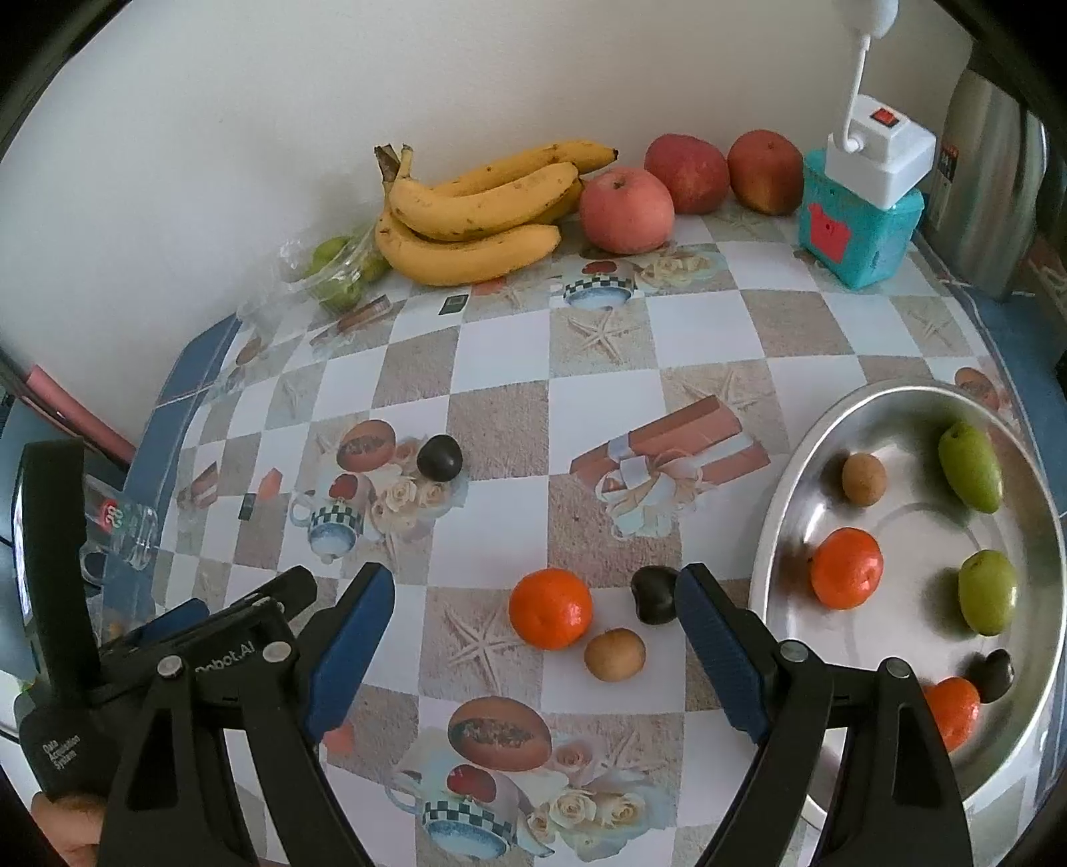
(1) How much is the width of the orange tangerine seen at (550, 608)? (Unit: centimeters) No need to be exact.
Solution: That'd be about 4 cm.
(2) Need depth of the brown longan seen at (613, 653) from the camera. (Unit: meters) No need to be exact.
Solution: Its depth is about 0.15 m.
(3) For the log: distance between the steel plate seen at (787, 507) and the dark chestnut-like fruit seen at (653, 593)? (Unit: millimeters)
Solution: Just about 68 mm.
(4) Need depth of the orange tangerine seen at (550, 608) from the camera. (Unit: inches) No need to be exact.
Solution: 6 in, roughly.
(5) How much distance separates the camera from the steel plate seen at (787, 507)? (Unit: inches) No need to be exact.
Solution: I'd estimate 6 in.
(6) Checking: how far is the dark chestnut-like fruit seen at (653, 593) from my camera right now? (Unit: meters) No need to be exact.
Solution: Somewhere near 0.16 m.
